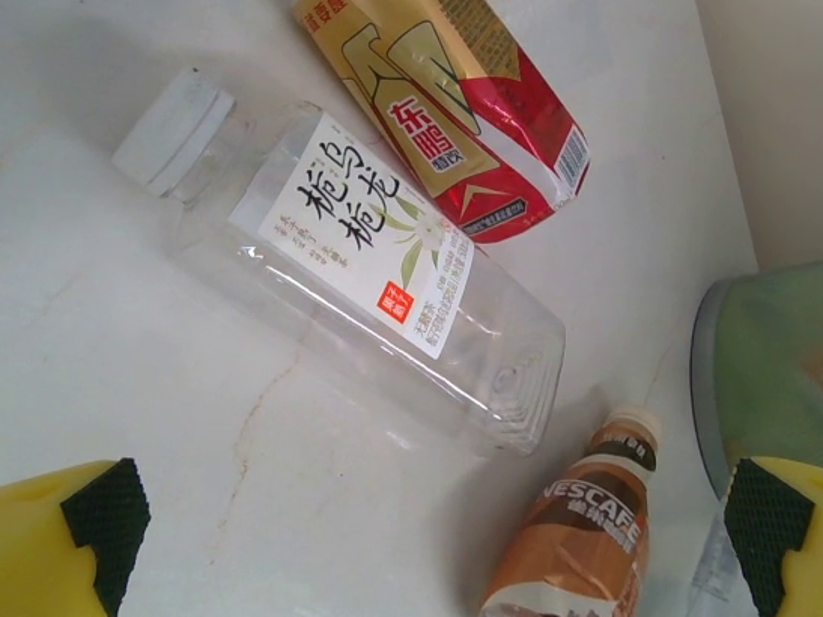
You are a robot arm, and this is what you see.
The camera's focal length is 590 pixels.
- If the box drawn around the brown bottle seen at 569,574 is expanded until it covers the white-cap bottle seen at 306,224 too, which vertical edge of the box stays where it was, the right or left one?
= right
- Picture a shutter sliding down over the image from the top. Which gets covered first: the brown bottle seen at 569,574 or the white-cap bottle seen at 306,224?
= the white-cap bottle
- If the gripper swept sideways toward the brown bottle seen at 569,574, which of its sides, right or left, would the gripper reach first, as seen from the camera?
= left
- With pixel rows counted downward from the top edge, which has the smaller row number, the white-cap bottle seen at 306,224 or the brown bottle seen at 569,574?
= the white-cap bottle
